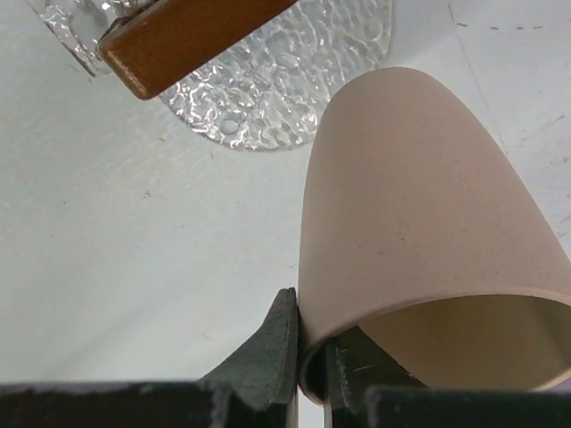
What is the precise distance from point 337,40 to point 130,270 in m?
0.173

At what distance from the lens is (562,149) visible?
0.942ft

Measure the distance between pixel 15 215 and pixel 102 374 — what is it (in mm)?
138

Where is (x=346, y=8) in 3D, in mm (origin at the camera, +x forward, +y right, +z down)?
(214, 28, -94)

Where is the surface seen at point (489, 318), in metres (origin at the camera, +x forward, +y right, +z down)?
(0.147, 0.068, 0.035)

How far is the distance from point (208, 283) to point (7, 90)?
14.8cm

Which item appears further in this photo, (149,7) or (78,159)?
(78,159)

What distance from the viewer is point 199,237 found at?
10.67 inches

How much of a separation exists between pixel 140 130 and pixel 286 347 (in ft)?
0.550

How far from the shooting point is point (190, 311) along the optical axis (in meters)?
0.303

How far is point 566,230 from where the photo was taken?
335 millimetres

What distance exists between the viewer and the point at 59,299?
27.6 centimetres

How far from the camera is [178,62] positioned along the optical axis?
0.447 feet

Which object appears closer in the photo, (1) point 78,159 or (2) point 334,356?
(2) point 334,356

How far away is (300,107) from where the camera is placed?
0.237 m

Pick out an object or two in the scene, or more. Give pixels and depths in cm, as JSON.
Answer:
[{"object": "tan cup", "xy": [428, 228], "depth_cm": 10.3}]

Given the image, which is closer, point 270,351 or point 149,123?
point 270,351

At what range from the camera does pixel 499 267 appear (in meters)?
0.094
